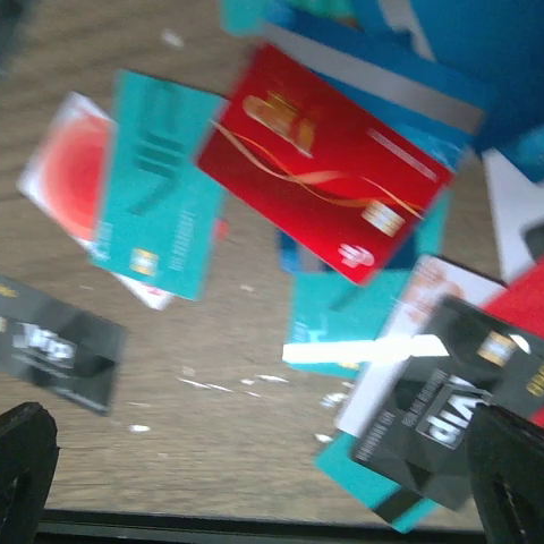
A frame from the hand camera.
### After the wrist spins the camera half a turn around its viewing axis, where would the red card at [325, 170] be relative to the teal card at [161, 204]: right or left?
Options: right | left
left

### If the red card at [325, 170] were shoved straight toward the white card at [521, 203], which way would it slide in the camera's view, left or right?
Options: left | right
right

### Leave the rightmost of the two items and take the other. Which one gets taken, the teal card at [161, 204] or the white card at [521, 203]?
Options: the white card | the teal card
the teal card

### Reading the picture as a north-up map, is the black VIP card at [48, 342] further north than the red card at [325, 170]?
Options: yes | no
no

